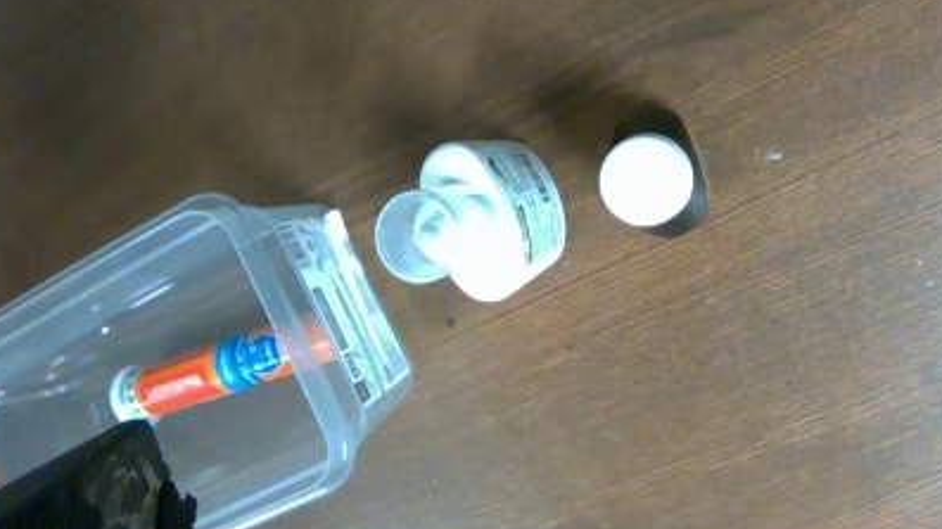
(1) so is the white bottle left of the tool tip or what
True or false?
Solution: True
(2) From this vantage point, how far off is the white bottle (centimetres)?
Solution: 27.2 cm
